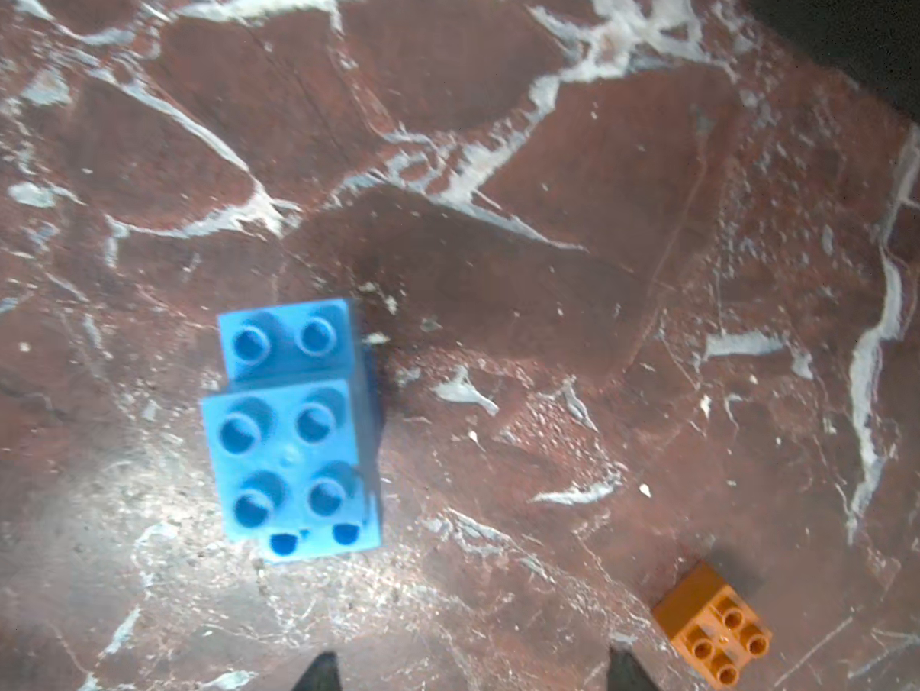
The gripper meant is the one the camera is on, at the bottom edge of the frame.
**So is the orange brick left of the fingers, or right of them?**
right

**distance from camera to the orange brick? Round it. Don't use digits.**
eight inches

